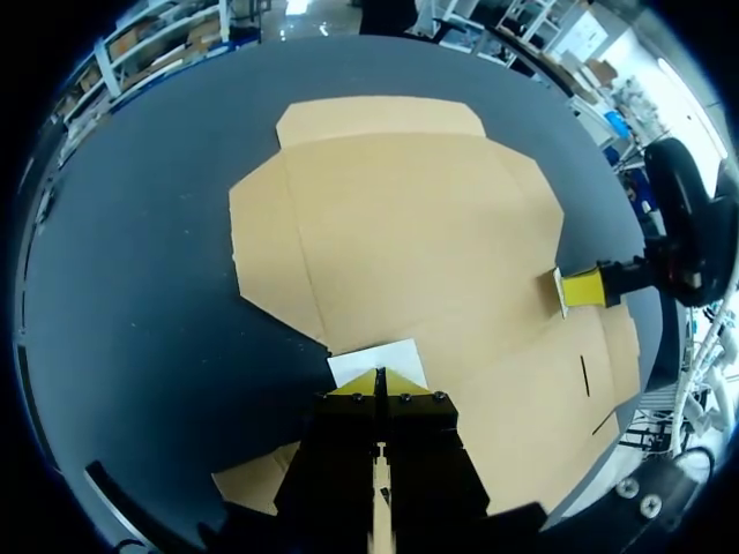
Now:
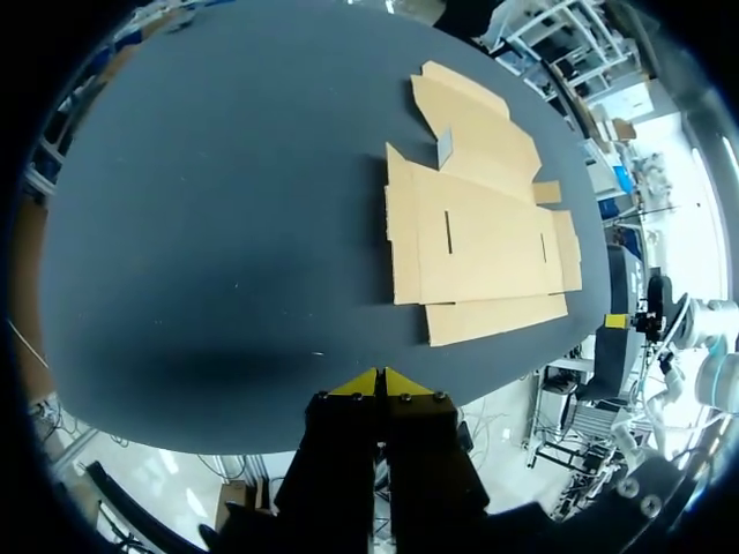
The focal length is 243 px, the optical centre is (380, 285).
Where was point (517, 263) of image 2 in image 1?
[534, 452]
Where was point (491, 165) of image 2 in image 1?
[474, 306]
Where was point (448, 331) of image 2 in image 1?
out of view
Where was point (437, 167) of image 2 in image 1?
hidden
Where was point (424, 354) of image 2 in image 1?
out of view
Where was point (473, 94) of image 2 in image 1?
[405, 123]
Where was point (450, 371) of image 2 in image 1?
out of view
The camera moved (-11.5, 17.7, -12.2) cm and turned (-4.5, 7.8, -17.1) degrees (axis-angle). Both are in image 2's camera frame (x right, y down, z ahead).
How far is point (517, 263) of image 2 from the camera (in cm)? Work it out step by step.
In image 1: (534, 452)
Lens distortion: too large to triangulate
Depth by eye ≈ 27.4 cm
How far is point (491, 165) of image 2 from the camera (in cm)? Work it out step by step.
In image 1: (474, 306)
Lens distortion: too large to triangulate
Depth by eye ≈ 27.3 cm
